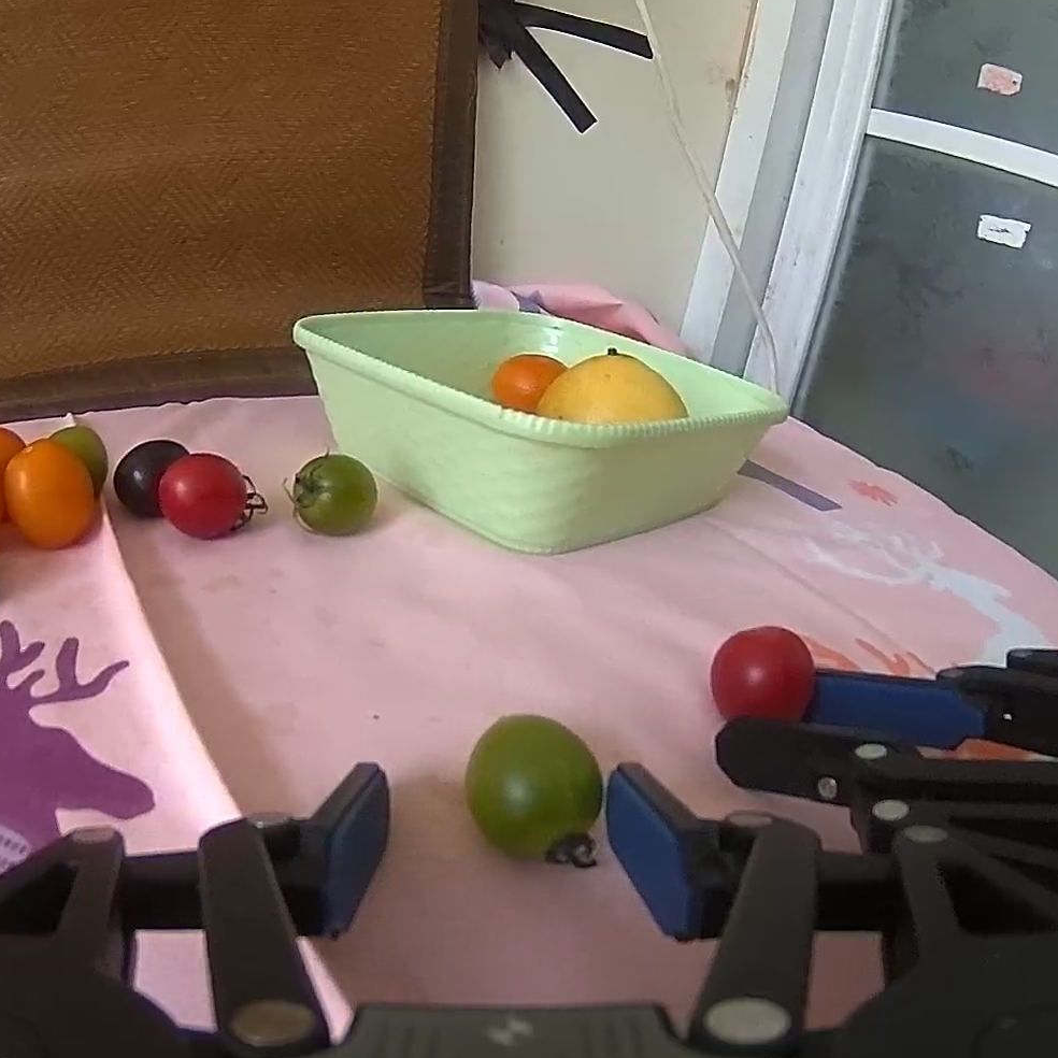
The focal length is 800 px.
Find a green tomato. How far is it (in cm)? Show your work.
Position in the image: (533, 801)
Edge pixels: (526, 862), (541, 716)
Size in pixels = √((541 − 526)² + (862 − 716)²) = 147 px
Actual size ≈ 3.0 cm
Distance from the camera = focal length × actual size ÷ size in pixels = 800 × 3.0 ÷ 147 = 16.3 cm
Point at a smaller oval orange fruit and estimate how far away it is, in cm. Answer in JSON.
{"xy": [49, 492], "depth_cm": 22.3}
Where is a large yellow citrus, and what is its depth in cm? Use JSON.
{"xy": [611, 387], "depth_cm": 30.0}
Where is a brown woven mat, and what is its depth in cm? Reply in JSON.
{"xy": [168, 138], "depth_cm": 38.3}
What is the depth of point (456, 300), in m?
0.539
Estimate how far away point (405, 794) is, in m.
0.176
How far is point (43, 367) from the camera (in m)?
0.390
